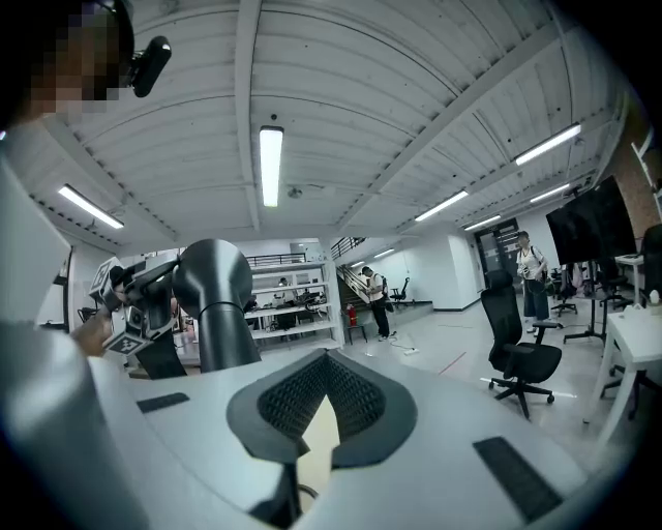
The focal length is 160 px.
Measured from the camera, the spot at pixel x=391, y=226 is 4.51 metres away.
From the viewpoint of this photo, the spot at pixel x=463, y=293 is 3.92 metres away.
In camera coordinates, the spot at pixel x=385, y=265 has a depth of 5.96 metres.
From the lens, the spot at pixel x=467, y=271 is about 4.15 metres away.
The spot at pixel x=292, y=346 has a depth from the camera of 3.23 metres.
